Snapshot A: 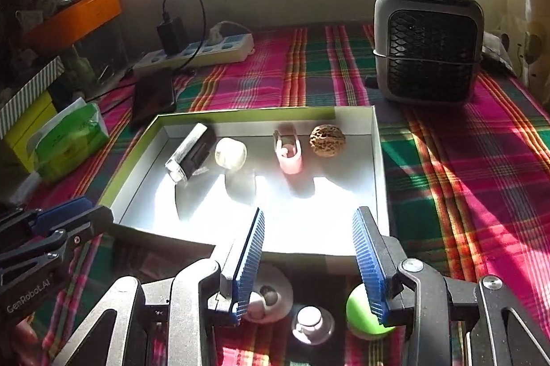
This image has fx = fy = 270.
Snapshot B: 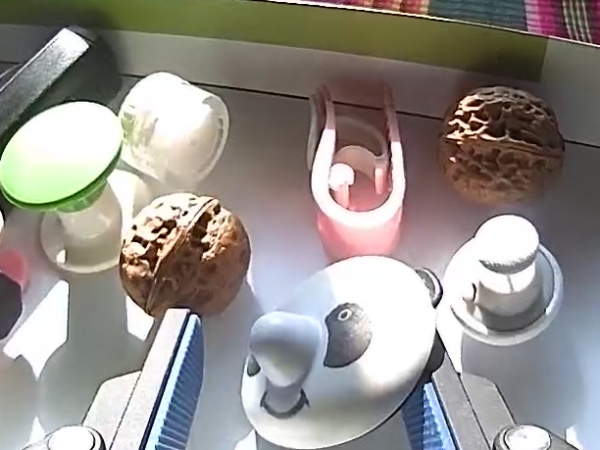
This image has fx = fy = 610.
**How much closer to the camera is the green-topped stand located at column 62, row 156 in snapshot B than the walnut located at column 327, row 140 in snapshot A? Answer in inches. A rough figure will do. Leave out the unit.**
4

